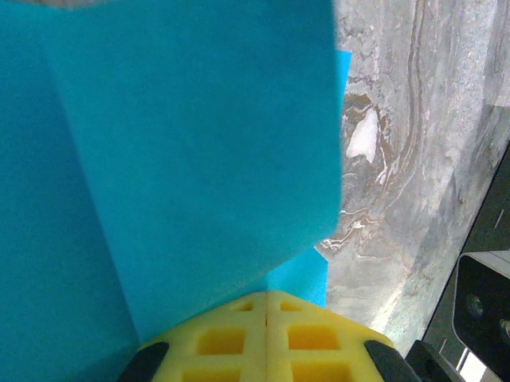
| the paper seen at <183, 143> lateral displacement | Left 1.5 centimeters. |
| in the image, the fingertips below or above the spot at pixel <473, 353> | Above. |
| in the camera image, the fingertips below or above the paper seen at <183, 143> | Below. |
